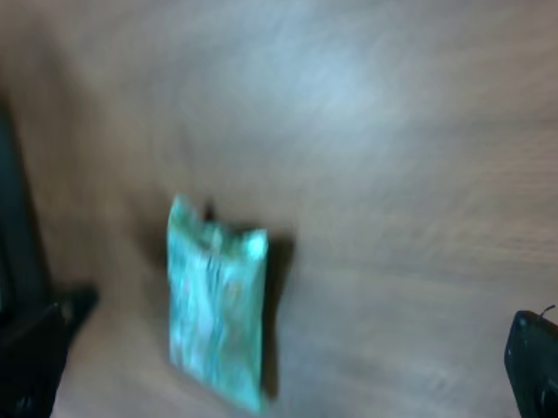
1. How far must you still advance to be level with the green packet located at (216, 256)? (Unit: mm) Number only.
154
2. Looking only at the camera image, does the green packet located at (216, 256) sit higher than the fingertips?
yes
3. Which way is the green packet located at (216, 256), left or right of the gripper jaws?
left
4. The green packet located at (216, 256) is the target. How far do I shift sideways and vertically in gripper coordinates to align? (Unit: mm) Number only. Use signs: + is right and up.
(-43, -92)
